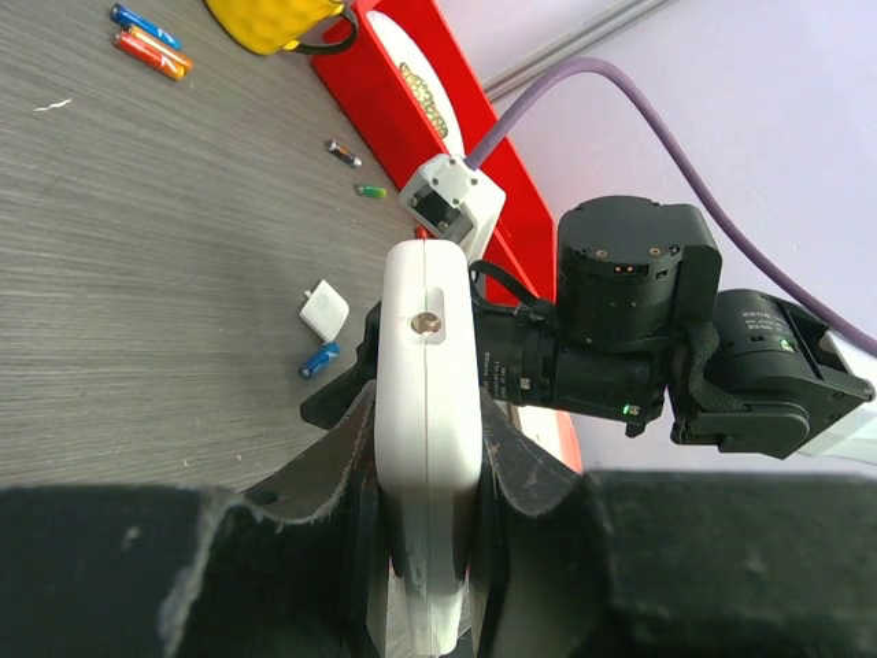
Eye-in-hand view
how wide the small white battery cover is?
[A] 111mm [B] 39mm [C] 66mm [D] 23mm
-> B
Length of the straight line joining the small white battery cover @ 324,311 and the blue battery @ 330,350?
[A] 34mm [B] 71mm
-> A
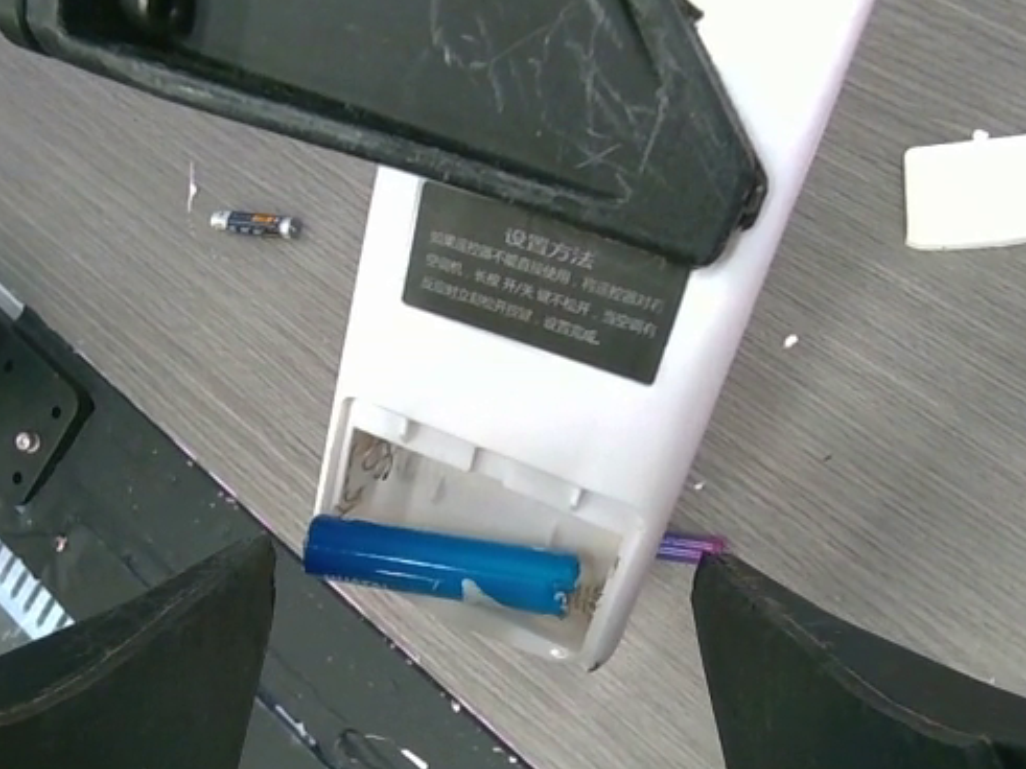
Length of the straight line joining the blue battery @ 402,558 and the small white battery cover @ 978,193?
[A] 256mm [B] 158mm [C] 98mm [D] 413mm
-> A
